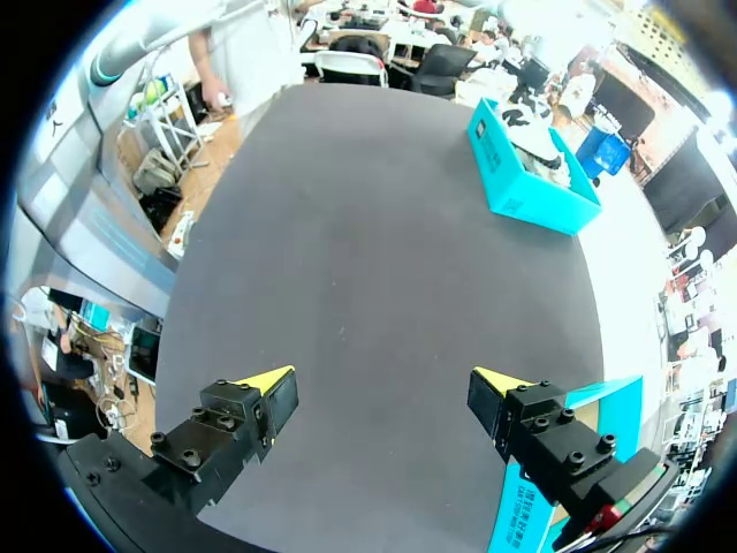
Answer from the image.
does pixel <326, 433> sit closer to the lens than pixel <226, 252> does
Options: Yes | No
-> Yes
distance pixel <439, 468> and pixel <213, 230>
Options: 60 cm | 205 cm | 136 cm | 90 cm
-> 60 cm
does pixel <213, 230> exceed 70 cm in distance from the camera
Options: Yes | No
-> No
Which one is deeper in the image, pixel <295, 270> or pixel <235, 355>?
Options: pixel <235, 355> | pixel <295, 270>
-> pixel <295, 270>
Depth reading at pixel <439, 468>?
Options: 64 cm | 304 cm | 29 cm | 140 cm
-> 29 cm
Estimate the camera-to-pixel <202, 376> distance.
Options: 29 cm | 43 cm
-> 29 cm
